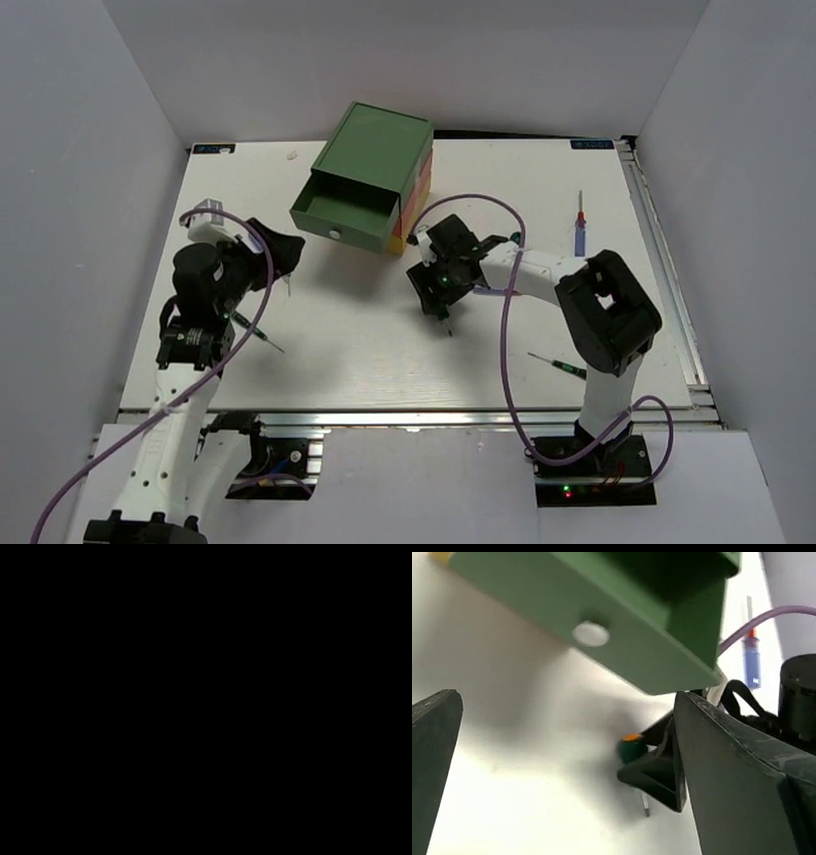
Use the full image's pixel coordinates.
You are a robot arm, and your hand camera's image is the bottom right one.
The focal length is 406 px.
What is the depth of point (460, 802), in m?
0.350
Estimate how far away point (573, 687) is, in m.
0.464
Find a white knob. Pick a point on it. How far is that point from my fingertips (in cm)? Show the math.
Where the fingertips would meet: pixel (565, 700), depth ≈ 14.9 cm
White knob: pixel (590, 633), depth ≈ 25.0 cm
Ahead = object depth - fingertip depth = 25.0 - 14.9 = 10.1 cm
Right of the fingertips ≈ 1.2 cm
Down from the fingertips ≈ -3.0 cm
Straight-line distance = √(ahead² + right² + down²) = √(10.1² + 1.2² + (-3.0)²) = 10.6 cm
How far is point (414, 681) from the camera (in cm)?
35.4
